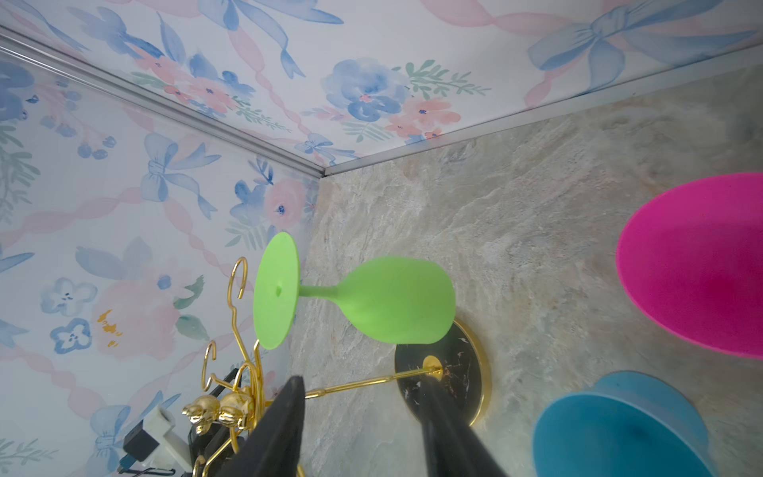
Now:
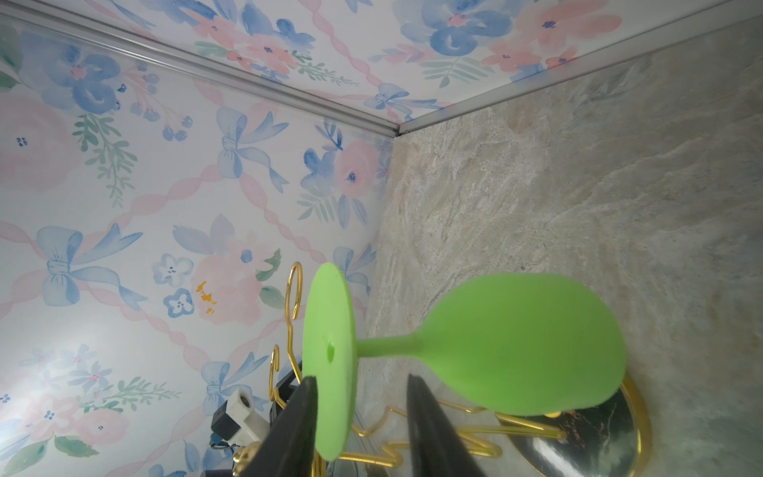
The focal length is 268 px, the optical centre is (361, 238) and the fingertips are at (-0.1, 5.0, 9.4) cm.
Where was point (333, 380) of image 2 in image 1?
[281, 304]
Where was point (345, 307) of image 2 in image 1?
[294, 259]
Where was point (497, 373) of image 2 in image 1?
[382, 307]
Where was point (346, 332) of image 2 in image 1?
[293, 276]
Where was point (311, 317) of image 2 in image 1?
[262, 277]
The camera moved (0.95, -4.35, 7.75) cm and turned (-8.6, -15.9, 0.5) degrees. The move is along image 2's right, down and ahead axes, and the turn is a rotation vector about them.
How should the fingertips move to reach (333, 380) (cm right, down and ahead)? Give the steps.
In image 1: (281, 304)
Lens distortion: small
With the camera's turn undone = (281, 304) rotated by (8.6, 15.9, -0.5) degrees = (359, 261)
Shift in y = 261 - 380 = -119 px
Pixels from centre = 261 - 238 = 23 px
Depth = (focal length * move down - pixels from centre * move ahead) / shift = (268 * (-4.35) - 23 * 7.75) / (-119) = (-1165.8 - 178.25) / (-119) = -1344.05 / (-119) = 11.3 cm
Right of the camera ≈ -1.1 cm
Down from the camera ≈ 5.6 cm
Offset = (right, down, depth) - fingertips = (-1.1, 5.6, 11.3) - (-0.1, 5.0, 9.4) = (-1.0, 0.6, 1.9) cm
Between the fingers? maybe
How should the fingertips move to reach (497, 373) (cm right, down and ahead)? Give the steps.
In image 1: (382, 307)
Lens distortion: small
With the camera's turn undone = (382, 307) rotated by (8.6, 15.9, -0.5) degrees = (459, 268)
Shift in y = 268 - 373 = -105 px
Pixels from centre = 268 - 238 = 30 px
Depth = (focal length * move down - pixels from centre * move ahead) / shift = (268 * (-4.35) - 30 * 7.75) / (-105) = (-1165.8 - 232.5) / (-105) = -1398.3 / (-105) = 13.3 cm
Right of the camera ≈ 6.8 cm
Down from the camera ≈ 6.3 cm
Offset = (right, down, depth) - fingertips = (6.8, 6.3, 13.3) - (-0.1, 5.0, 9.4) = (6.9, 1.3, 3.9) cm
Between the fingers? no
